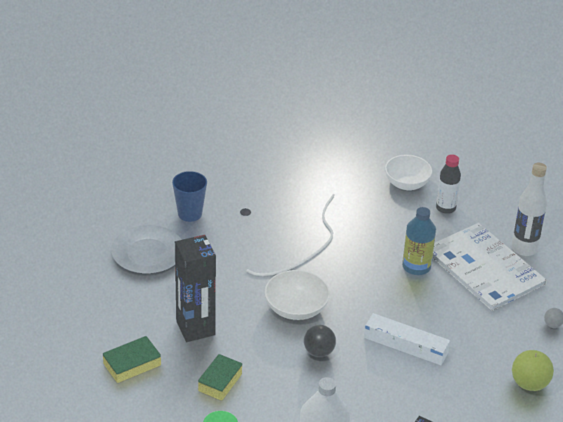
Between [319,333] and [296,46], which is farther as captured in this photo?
[296,46]

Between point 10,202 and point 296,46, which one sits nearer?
point 10,202

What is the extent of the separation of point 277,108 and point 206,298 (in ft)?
2.75

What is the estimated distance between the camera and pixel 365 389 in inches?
116.33

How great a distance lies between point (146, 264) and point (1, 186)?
0.44 meters

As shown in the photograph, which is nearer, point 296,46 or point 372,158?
point 372,158

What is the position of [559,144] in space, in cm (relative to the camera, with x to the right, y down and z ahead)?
(68.4, -16.4, 360.6)

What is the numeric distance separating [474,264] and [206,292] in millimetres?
637

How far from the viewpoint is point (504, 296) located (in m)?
3.16

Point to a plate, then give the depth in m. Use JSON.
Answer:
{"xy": [146, 249], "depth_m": 3.253}

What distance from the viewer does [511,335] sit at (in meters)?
3.09

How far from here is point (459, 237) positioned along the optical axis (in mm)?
3304

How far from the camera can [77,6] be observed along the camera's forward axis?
401.4 centimetres

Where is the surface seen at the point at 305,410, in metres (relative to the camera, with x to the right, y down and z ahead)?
(0.043, 0.350, 2.575)

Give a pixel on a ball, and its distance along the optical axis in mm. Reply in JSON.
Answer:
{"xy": [319, 340], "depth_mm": 2977}

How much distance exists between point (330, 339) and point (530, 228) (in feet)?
1.84

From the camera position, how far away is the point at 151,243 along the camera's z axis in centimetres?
327.0

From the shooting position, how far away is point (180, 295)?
9.828ft

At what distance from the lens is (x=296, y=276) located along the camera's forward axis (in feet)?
10.37
